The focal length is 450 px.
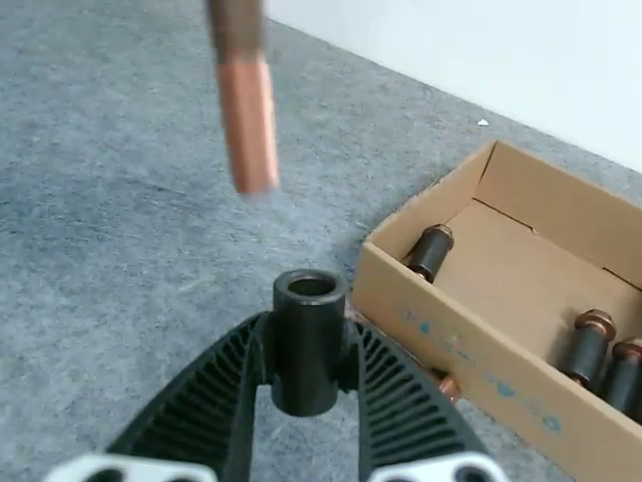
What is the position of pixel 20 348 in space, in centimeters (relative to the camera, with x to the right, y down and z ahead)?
(-15.4, 5.3, 22.4)

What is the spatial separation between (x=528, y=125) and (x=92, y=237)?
1.294 feet

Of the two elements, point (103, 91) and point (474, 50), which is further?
point (474, 50)

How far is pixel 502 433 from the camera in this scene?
0.220 meters

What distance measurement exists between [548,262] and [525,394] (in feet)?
0.430

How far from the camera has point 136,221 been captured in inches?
11.62

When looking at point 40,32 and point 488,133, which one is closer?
point 488,133

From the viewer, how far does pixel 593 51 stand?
38.3cm

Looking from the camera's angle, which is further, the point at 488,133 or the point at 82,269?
the point at 488,133

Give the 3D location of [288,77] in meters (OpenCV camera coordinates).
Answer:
(-0.045, -0.167, 0.464)

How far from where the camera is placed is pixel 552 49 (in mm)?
401

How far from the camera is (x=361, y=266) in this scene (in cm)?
23.7

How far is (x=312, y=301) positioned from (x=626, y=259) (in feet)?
0.880

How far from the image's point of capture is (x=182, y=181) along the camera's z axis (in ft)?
1.080

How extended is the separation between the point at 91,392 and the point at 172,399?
15.5cm

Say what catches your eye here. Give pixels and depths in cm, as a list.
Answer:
- black sleeve (309, 336): 10.8 cm

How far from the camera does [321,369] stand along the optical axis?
0.369 ft

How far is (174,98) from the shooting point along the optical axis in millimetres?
411
